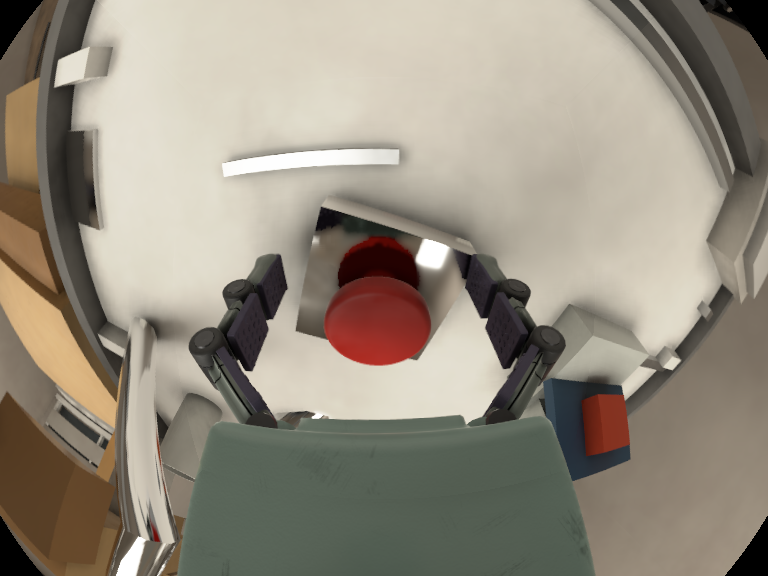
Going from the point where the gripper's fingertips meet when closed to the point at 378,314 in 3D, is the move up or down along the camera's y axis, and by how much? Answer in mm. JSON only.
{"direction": "down", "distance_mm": 20}

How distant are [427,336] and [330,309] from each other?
0.05 m

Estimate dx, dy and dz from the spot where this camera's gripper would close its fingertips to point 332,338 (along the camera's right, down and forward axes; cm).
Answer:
(-2.3, 3.4, -0.3)

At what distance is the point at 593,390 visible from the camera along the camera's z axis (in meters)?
0.19

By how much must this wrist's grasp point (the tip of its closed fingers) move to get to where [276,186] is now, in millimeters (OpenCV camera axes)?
(-59, -51, 1)

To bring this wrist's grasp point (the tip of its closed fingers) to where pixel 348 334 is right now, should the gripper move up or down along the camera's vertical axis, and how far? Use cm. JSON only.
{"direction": "down", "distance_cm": 3.2}

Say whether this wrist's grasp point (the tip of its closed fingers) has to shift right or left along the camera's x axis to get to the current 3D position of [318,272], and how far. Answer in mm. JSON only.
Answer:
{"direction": "left", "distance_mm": 33}

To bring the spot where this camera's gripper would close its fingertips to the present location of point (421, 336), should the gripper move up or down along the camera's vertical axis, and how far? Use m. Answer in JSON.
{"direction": "down", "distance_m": 0.033}

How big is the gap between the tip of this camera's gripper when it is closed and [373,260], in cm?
0.9

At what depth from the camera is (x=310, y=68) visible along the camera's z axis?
10.3cm

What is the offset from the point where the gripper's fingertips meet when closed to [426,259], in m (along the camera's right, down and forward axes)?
(0.027, -0.008, 0.005)

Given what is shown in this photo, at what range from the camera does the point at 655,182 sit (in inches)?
4.87

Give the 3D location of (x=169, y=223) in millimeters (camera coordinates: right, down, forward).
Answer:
(-157, -47, 149)

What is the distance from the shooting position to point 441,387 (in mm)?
250

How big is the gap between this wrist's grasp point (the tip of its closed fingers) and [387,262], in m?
0.01

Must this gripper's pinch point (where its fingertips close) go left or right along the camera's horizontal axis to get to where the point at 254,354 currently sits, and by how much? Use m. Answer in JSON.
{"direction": "left", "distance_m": 0.050}

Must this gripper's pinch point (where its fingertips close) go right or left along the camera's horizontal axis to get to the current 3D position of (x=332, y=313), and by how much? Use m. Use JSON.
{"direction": "left", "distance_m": 0.021}

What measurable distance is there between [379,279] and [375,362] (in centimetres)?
5.1

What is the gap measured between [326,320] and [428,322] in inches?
1.99

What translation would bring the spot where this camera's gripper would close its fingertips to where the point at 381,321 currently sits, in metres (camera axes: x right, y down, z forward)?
(0.003, 0.024, -0.010)
